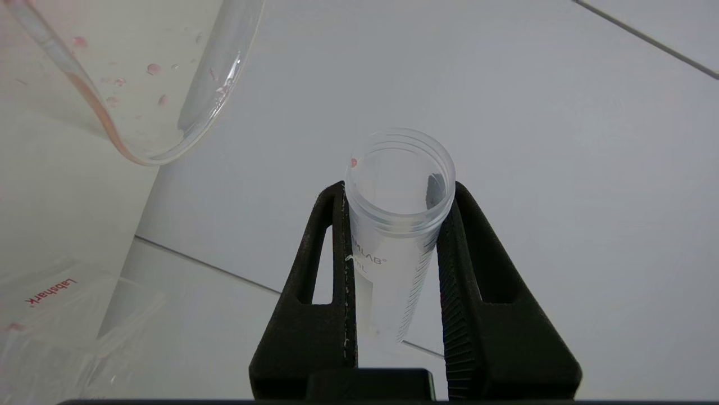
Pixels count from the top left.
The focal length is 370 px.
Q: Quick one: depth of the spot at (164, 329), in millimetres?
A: 391 millimetres
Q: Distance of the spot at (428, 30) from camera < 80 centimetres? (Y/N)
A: Y
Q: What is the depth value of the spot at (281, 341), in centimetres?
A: 5.7 centimetres
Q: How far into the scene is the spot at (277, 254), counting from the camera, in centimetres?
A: 38.6 centimetres
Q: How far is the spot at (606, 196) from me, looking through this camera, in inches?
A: 15.5 inches
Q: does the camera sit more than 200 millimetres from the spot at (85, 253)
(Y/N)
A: Y
